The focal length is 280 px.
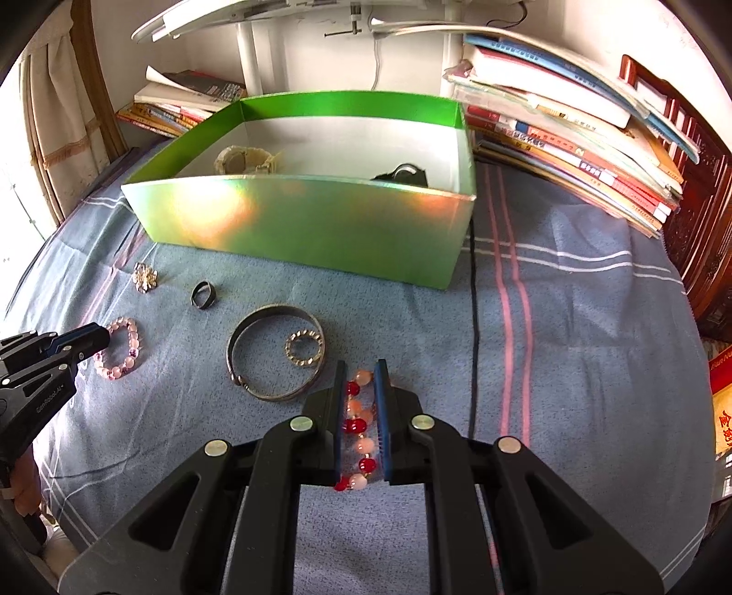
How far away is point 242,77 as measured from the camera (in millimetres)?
413

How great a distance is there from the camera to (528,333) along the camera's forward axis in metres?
0.151

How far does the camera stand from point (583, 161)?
221 millimetres

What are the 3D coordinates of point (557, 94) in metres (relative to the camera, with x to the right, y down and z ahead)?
(0.179, -0.186, 0.160)

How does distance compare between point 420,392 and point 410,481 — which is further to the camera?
point 420,392

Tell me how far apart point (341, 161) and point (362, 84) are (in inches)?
11.06

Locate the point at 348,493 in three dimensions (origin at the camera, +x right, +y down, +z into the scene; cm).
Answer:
(-0.6, 9.3, 11.1)

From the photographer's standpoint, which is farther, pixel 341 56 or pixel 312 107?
pixel 341 56

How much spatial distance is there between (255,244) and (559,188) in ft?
1.015

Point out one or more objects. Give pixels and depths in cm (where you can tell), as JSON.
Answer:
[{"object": "blue striped cloth", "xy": [572, 330], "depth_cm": 15.2}, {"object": "red-and-peach bead bracelet", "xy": [359, 428]}]

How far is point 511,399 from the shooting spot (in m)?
0.132

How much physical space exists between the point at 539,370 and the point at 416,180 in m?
0.161

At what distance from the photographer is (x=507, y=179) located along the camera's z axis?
0.246 meters

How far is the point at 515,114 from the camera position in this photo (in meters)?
0.200

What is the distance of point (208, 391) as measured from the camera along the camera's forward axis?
5.54 inches

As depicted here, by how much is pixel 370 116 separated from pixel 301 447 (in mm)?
316

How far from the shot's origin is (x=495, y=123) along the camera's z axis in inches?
10.00

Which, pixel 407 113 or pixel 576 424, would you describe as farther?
pixel 407 113
